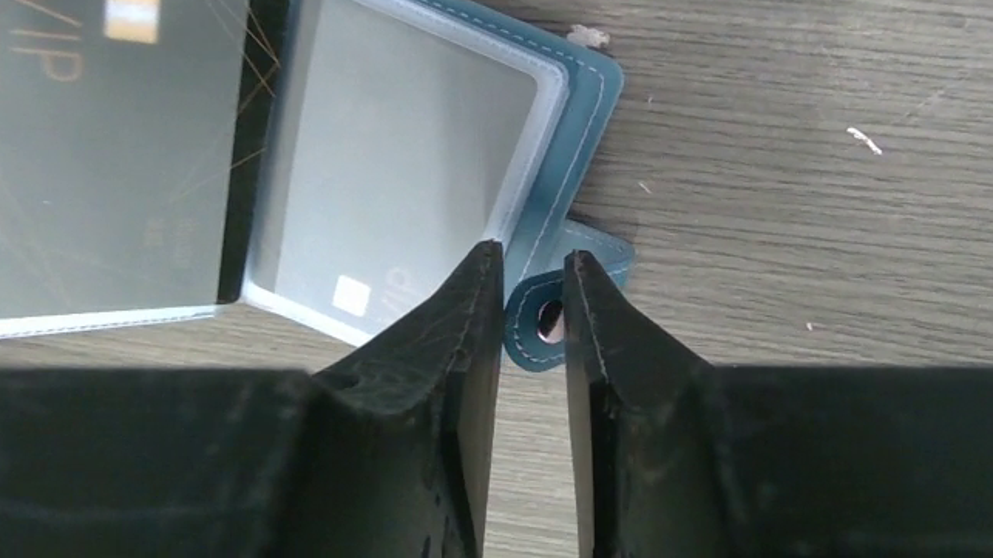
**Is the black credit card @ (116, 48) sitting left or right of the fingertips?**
That's left.

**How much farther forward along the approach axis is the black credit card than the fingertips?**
Estimated 1.9 centimeters.

